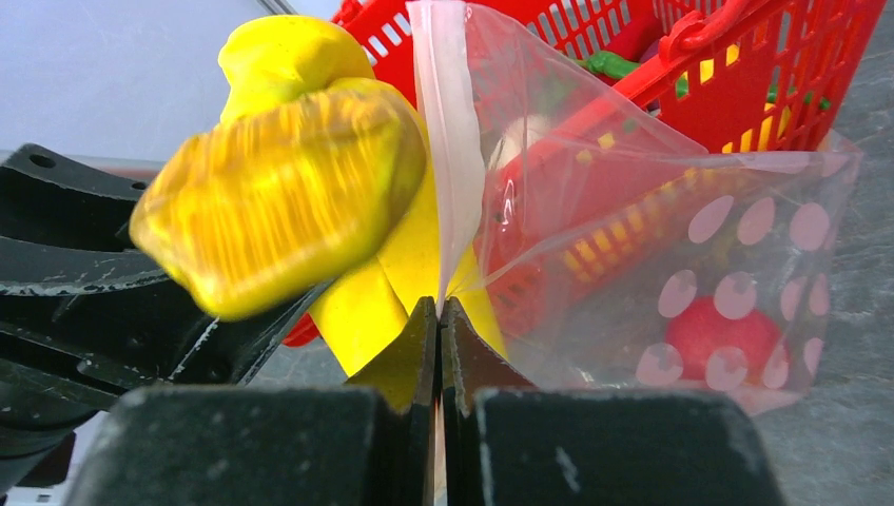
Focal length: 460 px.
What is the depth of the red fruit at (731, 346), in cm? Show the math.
True size: about 7.8 cm
Opposite edges: (666, 329), (770, 357)
Size in pixels = sqrt((770 - 666)^2 + (357 - 329)^2) = 108 px
Depth = focal length * true size / size in pixels = 460 * 7.8 / 108 = 33.2 cm
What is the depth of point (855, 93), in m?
0.391
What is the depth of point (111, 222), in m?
0.174
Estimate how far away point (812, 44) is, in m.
0.264
